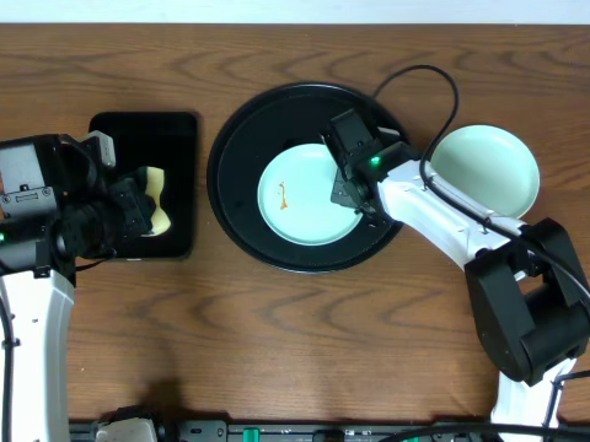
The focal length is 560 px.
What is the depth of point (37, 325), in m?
0.441
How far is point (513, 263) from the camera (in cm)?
51.4
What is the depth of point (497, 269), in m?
0.477
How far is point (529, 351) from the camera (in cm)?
48.8
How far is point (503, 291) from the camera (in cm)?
47.7
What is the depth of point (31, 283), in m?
0.454
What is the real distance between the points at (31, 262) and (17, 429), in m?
0.131
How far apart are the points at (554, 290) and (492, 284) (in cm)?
8.2
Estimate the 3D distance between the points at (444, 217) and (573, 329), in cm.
15.1
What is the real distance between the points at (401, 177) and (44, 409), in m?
0.415
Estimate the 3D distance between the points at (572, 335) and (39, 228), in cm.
47.1
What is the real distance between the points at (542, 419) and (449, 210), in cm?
25.9
